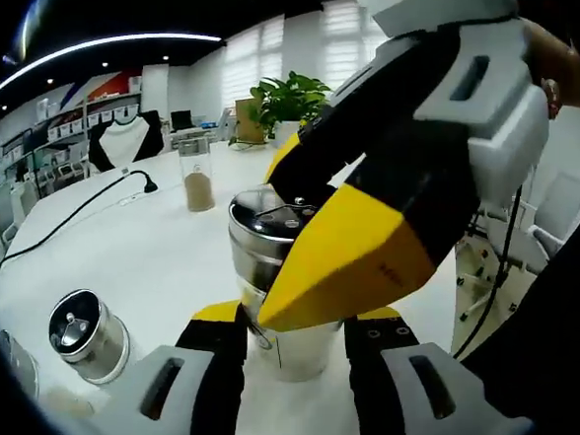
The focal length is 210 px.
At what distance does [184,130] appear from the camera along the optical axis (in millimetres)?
2634

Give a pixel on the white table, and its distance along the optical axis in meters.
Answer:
[163, 261], 0.214 meters

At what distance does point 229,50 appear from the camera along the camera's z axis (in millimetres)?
3072

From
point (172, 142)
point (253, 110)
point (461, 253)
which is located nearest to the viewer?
point (253, 110)

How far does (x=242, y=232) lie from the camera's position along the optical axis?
0.07 meters

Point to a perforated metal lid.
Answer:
(262, 231)

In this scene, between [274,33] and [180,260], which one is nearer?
[180,260]

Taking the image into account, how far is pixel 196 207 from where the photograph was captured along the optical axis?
0.33m

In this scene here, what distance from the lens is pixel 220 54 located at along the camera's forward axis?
10.667ft

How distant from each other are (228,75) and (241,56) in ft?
1.71

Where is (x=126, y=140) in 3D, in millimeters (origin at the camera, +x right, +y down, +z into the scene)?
(-885, -400, 799)

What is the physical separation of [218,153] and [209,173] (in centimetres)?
55.5

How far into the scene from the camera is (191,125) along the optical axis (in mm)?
2897

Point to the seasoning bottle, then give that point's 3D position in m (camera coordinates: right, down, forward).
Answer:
(289,348), at (-0.001, 0.062, 0.083)

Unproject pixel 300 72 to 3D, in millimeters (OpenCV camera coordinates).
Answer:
(127, -2044, 2410)

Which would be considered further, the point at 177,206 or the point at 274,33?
the point at 274,33

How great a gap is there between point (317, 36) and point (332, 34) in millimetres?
245

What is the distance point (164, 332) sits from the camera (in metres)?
0.13

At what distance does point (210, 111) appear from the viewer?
13.220 ft

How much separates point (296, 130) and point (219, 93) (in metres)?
3.91
